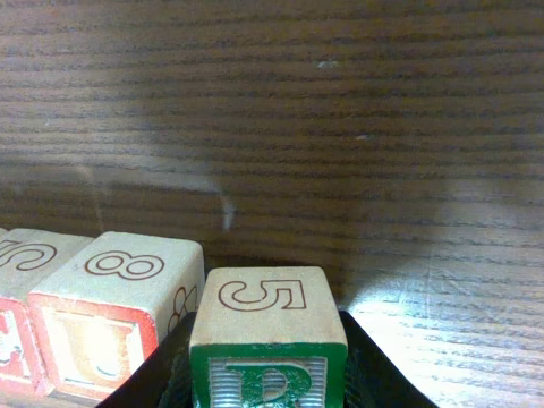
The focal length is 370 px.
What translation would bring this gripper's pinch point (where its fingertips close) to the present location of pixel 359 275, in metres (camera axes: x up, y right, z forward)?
(0.015, 0.027, 0.001)

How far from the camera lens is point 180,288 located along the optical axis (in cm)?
8.7

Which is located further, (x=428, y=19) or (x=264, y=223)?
(x=264, y=223)

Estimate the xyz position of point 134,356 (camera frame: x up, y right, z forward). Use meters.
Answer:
(-0.033, -0.030, 0.079)

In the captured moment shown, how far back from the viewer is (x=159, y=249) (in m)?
0.10

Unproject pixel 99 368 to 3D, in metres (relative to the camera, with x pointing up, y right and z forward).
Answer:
(-0.037, -0.039, 0.082)

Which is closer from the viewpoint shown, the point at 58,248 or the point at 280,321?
the point at 280,321

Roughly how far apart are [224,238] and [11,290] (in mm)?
51

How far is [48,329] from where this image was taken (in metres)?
0.08

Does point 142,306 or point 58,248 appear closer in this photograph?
point 142,306

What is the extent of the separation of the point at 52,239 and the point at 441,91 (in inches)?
4.17

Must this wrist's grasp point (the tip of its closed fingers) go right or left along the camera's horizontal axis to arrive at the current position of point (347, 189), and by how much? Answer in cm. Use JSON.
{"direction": "right", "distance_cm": 2.2}

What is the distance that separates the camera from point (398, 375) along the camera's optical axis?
0.211 feet

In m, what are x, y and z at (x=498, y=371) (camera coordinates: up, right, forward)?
(-0.045, 0.061, 0.101)

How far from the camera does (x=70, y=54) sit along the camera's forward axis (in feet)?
0.28

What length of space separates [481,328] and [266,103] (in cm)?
7.9

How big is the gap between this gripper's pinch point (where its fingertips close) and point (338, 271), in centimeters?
2.7

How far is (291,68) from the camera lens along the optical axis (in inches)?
3.13

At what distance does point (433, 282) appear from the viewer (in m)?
0.09

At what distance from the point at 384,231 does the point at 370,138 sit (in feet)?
0.08

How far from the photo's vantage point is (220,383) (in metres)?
0.07

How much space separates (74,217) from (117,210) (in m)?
0.01

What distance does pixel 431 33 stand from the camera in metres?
0.07

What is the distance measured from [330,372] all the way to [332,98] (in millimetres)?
56
